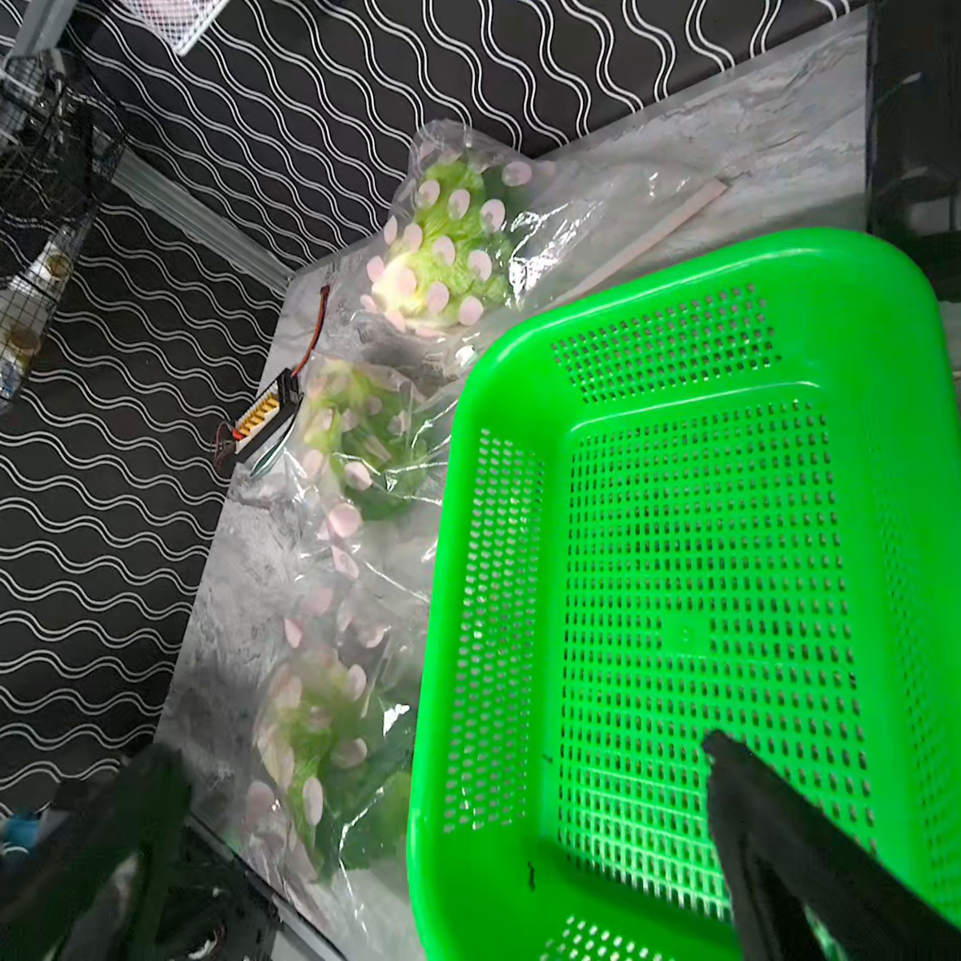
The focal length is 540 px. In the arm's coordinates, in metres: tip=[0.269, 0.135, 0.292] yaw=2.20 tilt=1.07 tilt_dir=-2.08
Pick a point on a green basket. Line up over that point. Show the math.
Green basket: pixel (715, 558)
Going straight down, the gripper lands at: (767, 766)
Offset right in the picture ≈ -0.005 m
Offset up in the picture ≈ 0.111 m
Picture right, in the arm's axes = (cos(yaw), sin(yaw)) = (cos(2.20), sin(2.20)) = (-0.589, 0.808)
Picture up, in the arm's axes = (-sin(yaw), cos(yaw)) = (-0.808, -0.589)
Move = offset right × picture right + offset up × picture up = -0.005 × (-0.589, 0.808) + 0.111 × (-0.808, -0.589) = (-0.087, -0.069) m
Target = tip + move = (0.269, 0.135) + (-0.087, -0.069) = (0.182, 0.066) m
Length of the move = √((-0.087)² + (-0.069)²) = 0.111 m
Lined up already (within 0.02 m)? 0.111 ≥ 0.02, so no
